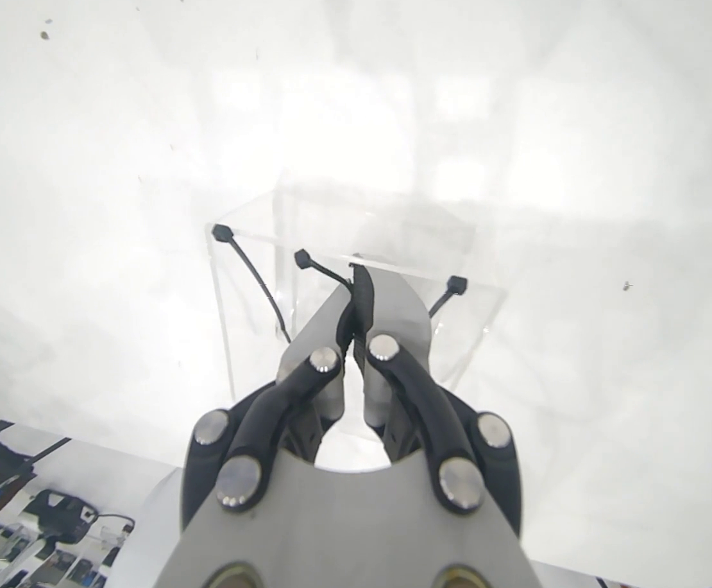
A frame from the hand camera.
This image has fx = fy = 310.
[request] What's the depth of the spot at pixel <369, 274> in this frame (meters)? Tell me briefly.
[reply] The distance between the lens and the spot at pixel <369, 274> is 0.110 m.
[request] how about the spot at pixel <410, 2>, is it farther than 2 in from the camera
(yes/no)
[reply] Yes
